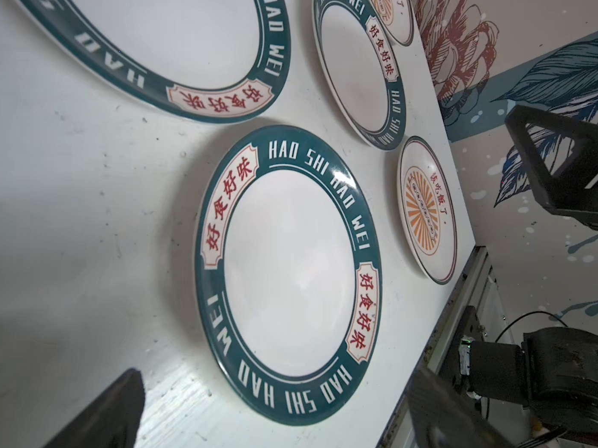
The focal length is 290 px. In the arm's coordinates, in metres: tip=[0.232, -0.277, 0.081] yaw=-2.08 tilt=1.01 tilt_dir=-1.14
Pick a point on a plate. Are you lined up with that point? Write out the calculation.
Plate: pixel (286, 253)
Going straight down, the gripper lands at: (177, 358)
Gap right in the picture ≈ 0.070 m
Gap up in the picture ≈ 0.055 m
Picture right, in the arm's axes = (cos(yaw), sin(yaw)) = (cos(-2.08), sin(-2.08)) = (-0.487, -0.873)
Picture up, in the arm's axes = (-sin(yaw), cos(yaw)) = (0.873, -0.487)
Move = gap right × picture right + gap up × picture up = 0.070 × (-0.487, -0.873) + 0.055 × (0.873, -0.487) = (0.014, -0.088) m
New position = tip + move = (0.232, -0.277) + (0.014, -0.088) = (0.246, -0.365) m
Distance to move = √(0.014² + (-0.088)²) = 0.089 m
Lined up (within 0.02 m)? 0.089 ≥ 0.02, so no
